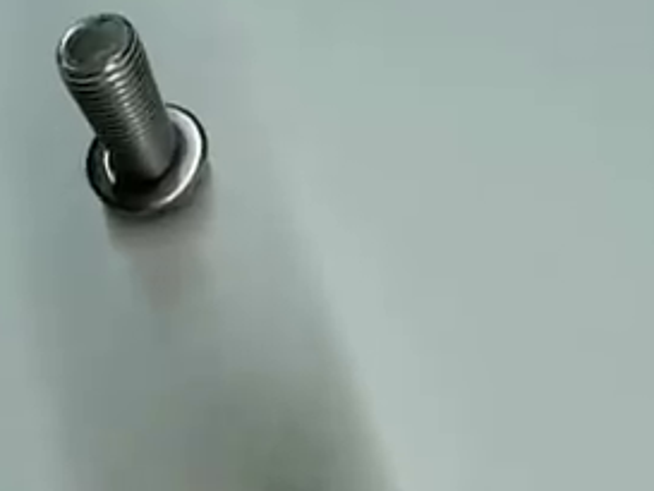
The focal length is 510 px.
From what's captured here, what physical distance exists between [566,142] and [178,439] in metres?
0.169

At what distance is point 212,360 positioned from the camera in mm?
139

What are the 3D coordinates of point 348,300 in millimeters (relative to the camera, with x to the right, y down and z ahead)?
(6, 16, 148)

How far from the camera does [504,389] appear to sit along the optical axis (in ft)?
0.469

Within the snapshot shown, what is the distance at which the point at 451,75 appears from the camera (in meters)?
0.180

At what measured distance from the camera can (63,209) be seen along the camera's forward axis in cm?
15.1

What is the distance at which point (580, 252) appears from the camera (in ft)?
0.526

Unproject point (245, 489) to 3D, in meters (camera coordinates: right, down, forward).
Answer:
(-0.022, 0.068, 0.128)

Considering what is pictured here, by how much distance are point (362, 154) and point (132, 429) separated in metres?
0.112

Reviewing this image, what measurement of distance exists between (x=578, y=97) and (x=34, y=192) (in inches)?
8.20

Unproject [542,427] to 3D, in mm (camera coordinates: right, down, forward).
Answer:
(68, 54, 140)

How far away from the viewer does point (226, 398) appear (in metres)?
0.136

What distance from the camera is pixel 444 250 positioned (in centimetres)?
15.6

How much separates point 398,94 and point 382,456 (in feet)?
0.396

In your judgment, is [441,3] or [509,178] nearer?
[509,178]

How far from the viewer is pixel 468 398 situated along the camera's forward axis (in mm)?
141

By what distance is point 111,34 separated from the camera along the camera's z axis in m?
0.095

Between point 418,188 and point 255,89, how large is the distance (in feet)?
0.214

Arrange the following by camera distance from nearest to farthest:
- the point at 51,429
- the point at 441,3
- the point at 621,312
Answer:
the point at 51,429
the point at 621,312
the point at 441,3

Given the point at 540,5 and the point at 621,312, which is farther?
the point at 540,5

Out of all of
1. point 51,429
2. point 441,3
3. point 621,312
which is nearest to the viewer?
point 51,429

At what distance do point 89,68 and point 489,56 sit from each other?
151mm

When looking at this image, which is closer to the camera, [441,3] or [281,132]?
[281,132]
